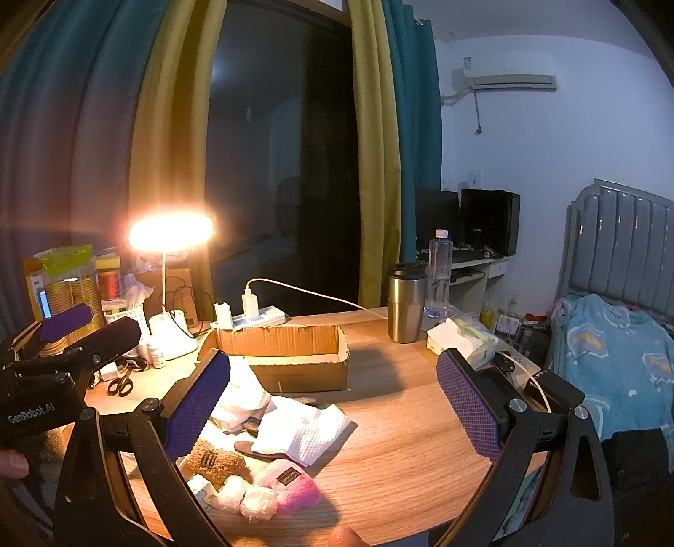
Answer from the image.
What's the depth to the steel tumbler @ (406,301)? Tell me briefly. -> 20.4 inches.
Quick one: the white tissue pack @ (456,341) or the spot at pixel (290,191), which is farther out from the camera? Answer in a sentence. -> The spot at pixel (290,191), it's more distant.
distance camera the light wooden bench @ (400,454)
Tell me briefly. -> Looks like 10.8 inches.
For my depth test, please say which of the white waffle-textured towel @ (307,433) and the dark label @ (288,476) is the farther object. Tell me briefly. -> Looks like the white waffle-textured towel.
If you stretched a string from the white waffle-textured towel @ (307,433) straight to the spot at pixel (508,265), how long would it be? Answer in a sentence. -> My estimate is 80.8 inches.
